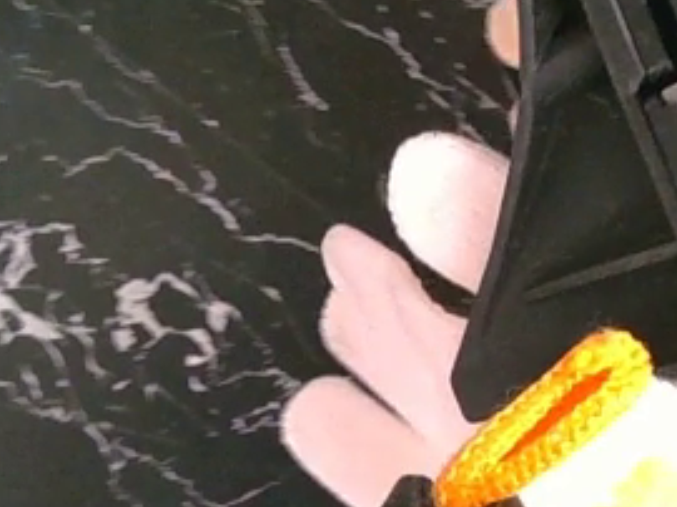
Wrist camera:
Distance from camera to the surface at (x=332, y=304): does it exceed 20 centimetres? yes
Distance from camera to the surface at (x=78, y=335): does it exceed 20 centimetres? yes
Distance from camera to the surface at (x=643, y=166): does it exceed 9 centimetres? yes
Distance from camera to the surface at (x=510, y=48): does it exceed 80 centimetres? no
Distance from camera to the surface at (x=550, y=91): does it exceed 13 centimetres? yes
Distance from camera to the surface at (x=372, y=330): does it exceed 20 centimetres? yes
